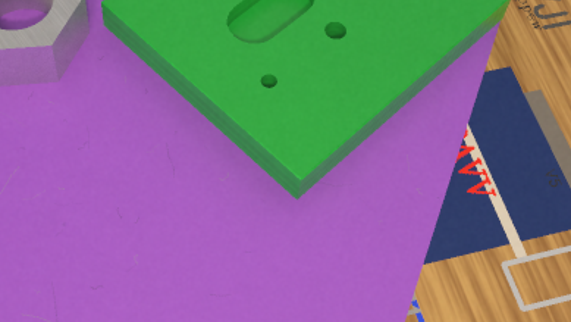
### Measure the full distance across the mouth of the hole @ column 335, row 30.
7 mm

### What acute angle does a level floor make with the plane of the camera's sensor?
30°

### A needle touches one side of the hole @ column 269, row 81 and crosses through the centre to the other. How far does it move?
5 mm

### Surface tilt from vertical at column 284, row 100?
90°

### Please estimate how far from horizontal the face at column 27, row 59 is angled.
90°

